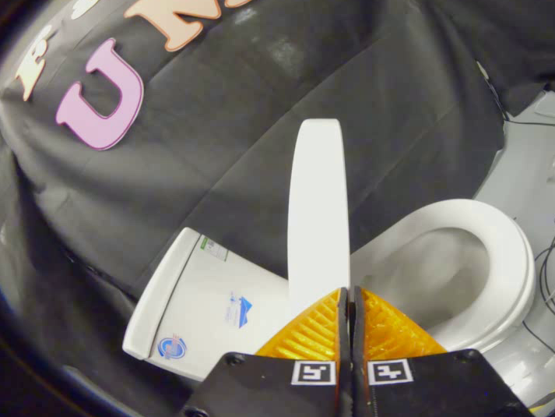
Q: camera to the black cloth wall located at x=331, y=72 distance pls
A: ~625 mm
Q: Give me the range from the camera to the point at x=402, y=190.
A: ~743 mm
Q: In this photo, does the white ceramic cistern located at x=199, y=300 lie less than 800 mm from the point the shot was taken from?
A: Yes
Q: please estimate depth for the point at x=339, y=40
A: ~586 mm
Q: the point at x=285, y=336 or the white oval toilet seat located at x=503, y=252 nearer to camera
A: The point at x=285, y=336
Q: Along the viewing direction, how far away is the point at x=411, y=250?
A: ~426 mm
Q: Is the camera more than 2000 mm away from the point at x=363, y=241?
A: No
